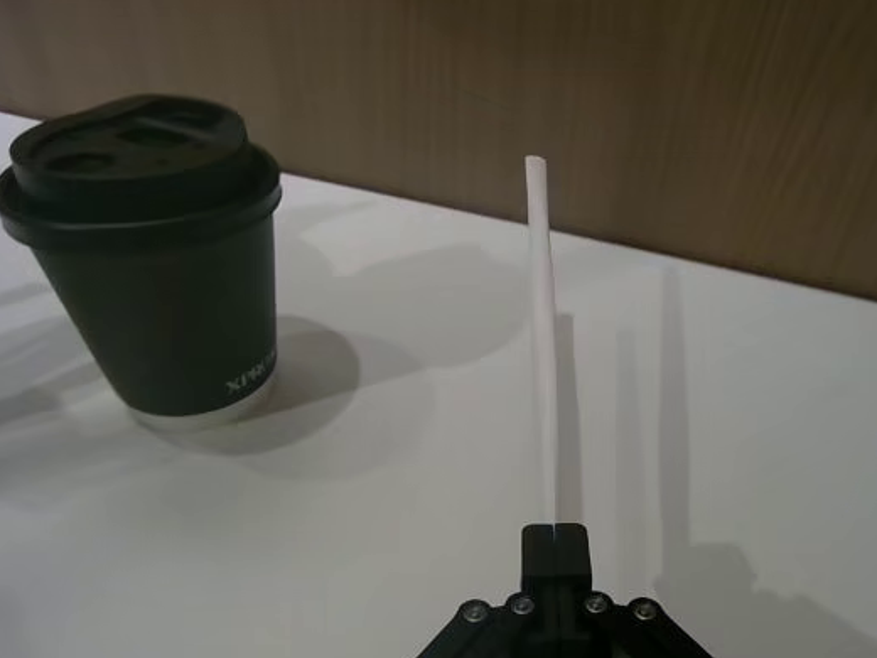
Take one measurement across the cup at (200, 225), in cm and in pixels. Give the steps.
Real size ≈ 8.7 cm
Edges: (68, 315), (279, 172)
Size in pixels = √((279 - 68)² + (315 - 172)²) = 255 px
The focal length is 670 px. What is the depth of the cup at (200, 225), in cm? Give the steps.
Distance from the camera = focal length · real size / size in pixels = 670 · 8.7 / 255 = 22.9 cm
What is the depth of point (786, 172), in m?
0.369
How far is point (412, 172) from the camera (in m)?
0.439
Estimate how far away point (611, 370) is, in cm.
32.4
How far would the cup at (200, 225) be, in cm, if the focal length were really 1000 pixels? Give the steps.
Distance from the camera = focal length · real size / size in pixels = 1000 · 8.7 / 255 = 34.1 cm
